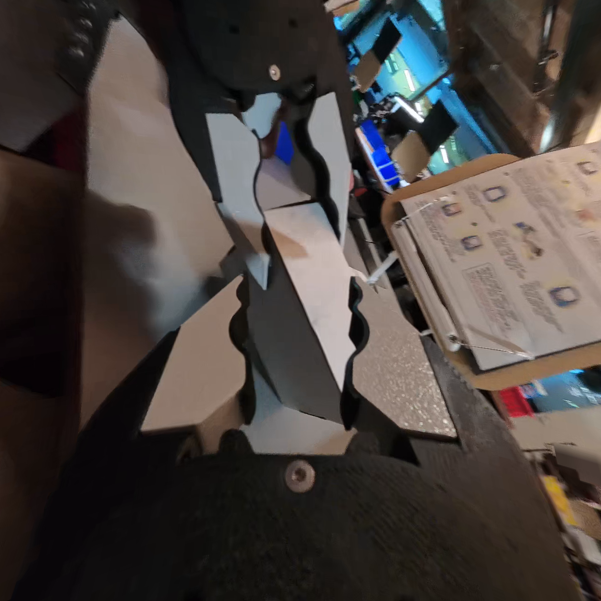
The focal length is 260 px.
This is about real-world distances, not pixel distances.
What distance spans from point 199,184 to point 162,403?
11.24 inches

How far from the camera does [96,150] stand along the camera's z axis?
210 millimetres

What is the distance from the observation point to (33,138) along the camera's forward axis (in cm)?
68.6

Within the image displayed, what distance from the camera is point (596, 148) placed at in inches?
16.18

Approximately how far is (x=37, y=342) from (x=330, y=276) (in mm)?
326

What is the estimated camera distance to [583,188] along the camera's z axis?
387mm

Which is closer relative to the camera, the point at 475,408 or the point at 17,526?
the point at 475,408

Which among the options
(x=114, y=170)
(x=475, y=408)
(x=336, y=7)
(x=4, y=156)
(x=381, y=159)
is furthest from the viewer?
(x=381, y=159)

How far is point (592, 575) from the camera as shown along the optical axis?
2624 millimetres

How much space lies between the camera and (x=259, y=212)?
15.2cm

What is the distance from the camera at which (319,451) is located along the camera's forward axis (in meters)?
0.266

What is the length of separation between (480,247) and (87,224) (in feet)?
1.520

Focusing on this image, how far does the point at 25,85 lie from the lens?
614mm

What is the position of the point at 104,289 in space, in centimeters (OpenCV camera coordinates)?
(-13.1, -0.7, 17.3)

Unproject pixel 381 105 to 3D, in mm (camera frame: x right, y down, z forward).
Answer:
(659, -1573, 2071)

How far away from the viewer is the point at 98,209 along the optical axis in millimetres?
191

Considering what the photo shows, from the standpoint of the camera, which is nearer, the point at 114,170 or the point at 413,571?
the point at 413,571

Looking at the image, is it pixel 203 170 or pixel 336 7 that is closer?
pixel 203 170

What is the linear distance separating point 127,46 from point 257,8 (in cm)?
29.5

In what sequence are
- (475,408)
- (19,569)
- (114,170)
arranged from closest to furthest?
1. (475,408)
2. (19,569)
3. (114,170)

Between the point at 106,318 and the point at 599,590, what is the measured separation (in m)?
4.693

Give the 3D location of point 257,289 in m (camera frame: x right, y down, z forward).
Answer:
(-0.033, -0.008, 0.200)

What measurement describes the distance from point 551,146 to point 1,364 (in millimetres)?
5264
